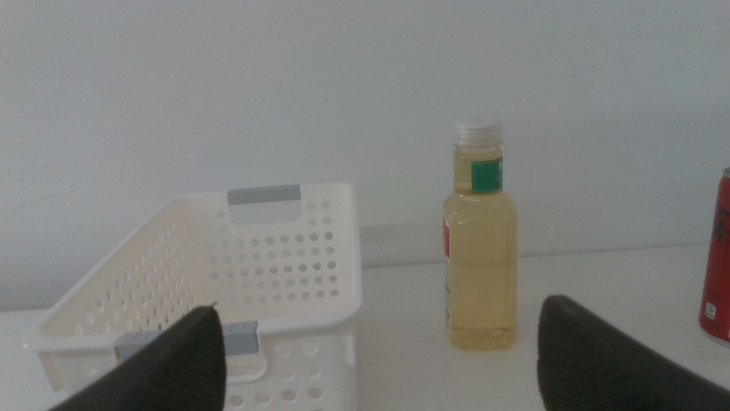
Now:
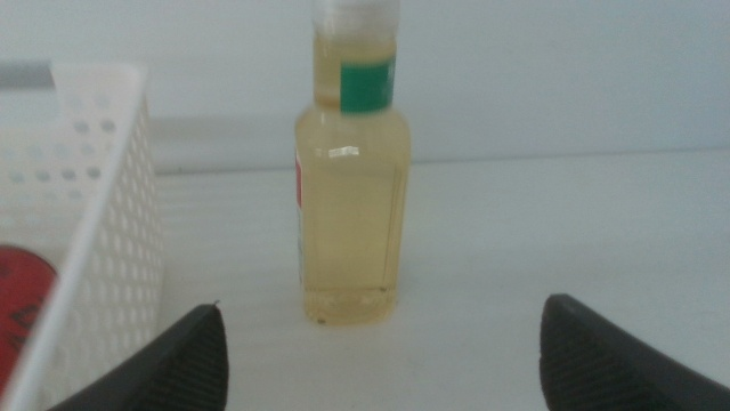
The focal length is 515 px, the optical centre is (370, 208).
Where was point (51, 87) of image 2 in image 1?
[299, 199]
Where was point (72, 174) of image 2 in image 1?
[303, 252]
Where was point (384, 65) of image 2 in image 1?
[496, 162]
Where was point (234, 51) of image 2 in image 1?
[394, 180]
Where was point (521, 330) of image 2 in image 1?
hidden
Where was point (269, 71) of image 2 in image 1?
[416, 191]
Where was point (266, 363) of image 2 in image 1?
[428, 369]
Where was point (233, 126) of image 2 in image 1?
[390, 231]
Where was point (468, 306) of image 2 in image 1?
hidden
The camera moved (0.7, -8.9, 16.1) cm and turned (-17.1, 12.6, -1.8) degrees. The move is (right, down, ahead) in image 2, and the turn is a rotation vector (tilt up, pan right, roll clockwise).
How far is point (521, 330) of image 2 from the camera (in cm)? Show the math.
In image 1: hidden, so can't triangulate
Depth by eye ≈ 33.1 cm
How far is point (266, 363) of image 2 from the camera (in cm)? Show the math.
In image 1: (428, 369)
Lens distortion: small
Corrected for the turn = (428, 369) rotated by (17.1, -12.6, 1.8) degrees = (311, 210)
Disparity in y = 210 − 363 = -153 px
Pixels from centre = 210 − 208 = 2 px
Depth = (focal length × move down − pixels from centre × move ahead) ÷ disparity = (515 × (-8.9) − 2 × 16.1) ÷ (-153) = (-4583.5 − 32.2) ÷ (-153) = -4615.7 ÷ (-153) = 30.2 cm
